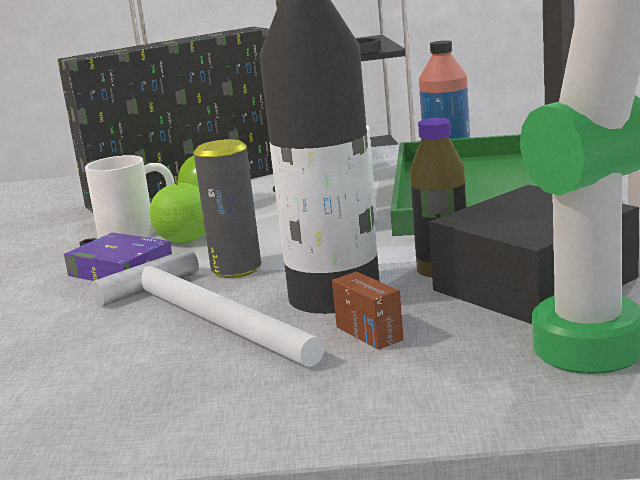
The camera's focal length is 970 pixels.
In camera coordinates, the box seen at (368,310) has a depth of 31.4 inches.
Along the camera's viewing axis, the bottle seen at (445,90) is 51.6 inches out.
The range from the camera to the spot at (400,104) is 176.6 inches.
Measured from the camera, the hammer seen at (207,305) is 34.4 inches away.
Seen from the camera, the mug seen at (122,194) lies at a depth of 43.9 inches.
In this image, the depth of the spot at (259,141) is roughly 52.5 inches.
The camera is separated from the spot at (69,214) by 49.9 inches.
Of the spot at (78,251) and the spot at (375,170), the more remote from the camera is the spot at (375,170).
